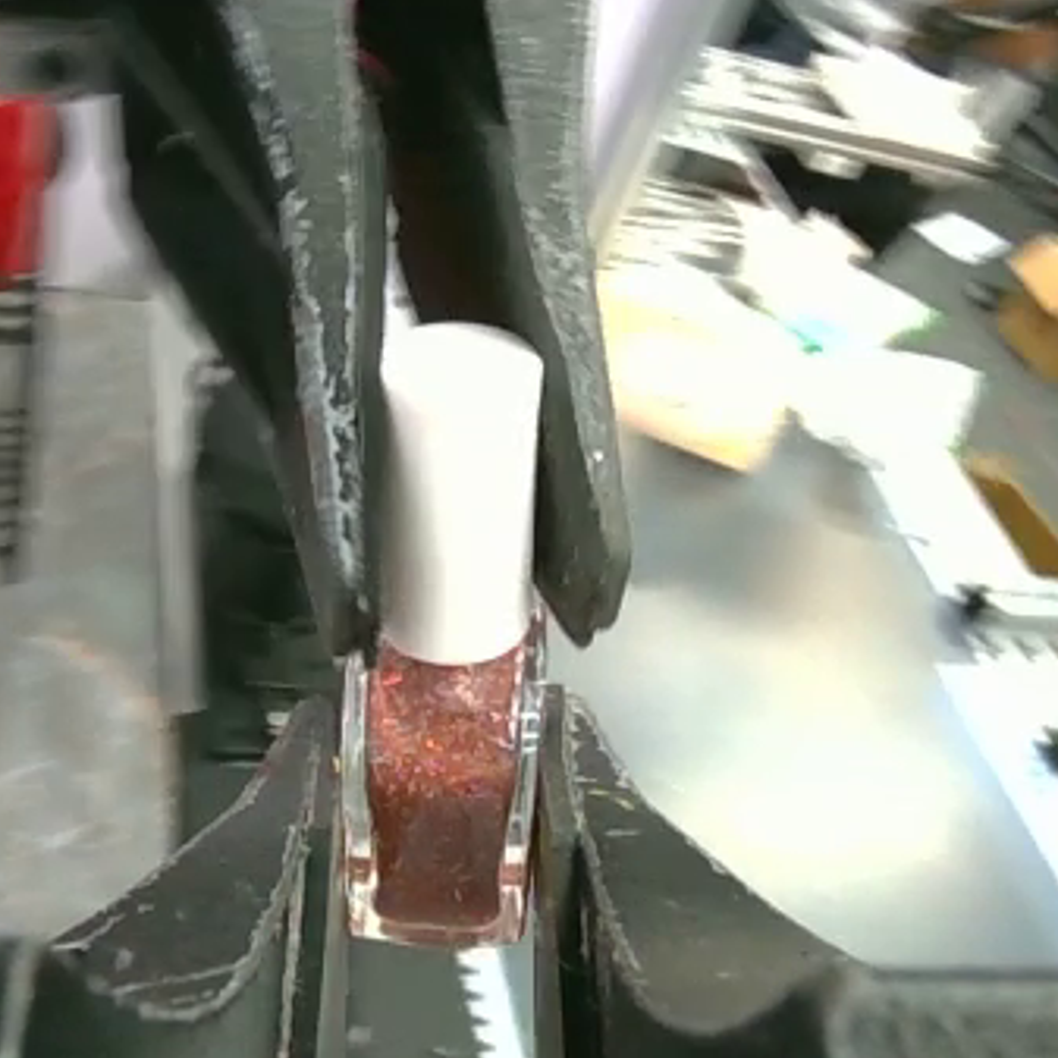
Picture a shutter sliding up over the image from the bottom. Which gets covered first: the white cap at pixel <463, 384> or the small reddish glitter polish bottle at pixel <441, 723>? the small reddish glitter polish bottle
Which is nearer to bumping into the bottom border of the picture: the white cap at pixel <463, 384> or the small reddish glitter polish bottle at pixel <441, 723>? the small reddish glitter polish bottle
